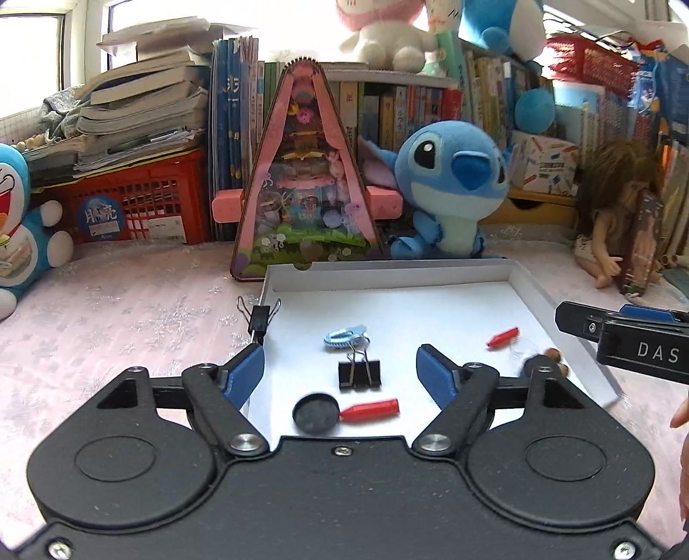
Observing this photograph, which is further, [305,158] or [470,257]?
[470,257]

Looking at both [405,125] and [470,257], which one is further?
[405,125]

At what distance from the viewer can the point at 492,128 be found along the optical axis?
47.0 cm

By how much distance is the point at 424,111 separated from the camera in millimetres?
428

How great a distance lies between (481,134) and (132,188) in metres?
0.478

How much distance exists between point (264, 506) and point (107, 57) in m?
0.852

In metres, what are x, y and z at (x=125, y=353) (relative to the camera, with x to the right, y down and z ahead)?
(-0.209, 0.078, 0.252)

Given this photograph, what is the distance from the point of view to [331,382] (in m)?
0.250

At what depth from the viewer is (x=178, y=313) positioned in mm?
310

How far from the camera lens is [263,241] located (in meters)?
0.358

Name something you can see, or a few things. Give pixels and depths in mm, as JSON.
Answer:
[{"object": "pale pink snowflake-patterned cloth", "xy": [129, 310], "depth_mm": 306}, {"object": "shallow white tray", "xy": [523, 280], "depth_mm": 350}, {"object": "black binder clip", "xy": [360, 373], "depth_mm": 246}, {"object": "blue plush toy", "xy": [452, 194], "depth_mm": 342}, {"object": "light blue clip", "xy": [345, 336], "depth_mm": 282}, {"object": "black disc", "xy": [315, 414], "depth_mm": 213}]

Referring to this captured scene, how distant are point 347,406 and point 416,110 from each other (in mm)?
408

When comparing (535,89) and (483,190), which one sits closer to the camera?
(483,190)

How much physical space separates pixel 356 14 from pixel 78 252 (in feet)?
1.977

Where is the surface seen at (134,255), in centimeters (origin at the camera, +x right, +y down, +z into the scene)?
(-30.1, -2.4, 39.5)

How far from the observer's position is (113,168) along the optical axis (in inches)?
13.81

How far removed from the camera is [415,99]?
41.8 centimetres

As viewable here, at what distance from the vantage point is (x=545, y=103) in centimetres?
39.7
